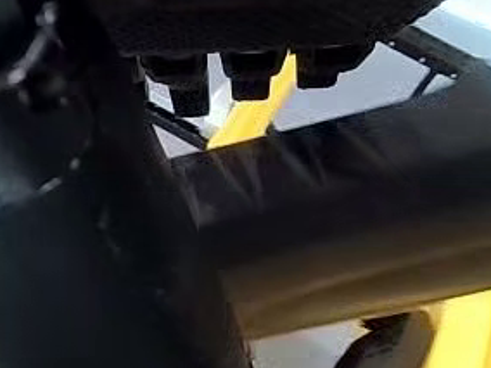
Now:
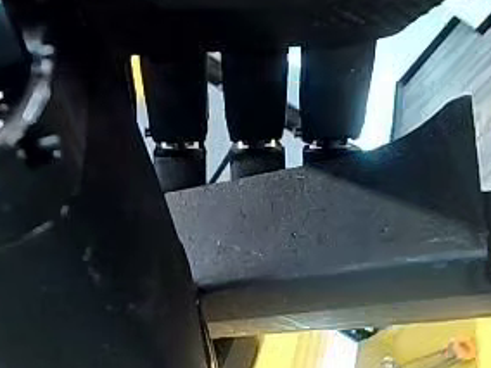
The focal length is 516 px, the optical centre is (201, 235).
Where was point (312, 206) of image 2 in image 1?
moved
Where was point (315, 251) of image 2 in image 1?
moved
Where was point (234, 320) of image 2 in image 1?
moved
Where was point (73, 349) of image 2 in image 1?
on the gripper
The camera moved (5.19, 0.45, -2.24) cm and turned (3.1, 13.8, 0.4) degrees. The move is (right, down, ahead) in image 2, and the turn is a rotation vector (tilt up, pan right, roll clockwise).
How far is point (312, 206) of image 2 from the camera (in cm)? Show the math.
Match in image 1: it moved, so can't triangulate
Depth ≈ 10.1 cm
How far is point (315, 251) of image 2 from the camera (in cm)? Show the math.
Match in image 1: it moved, so can't triangulate
Depth ≈ 9.5 cm
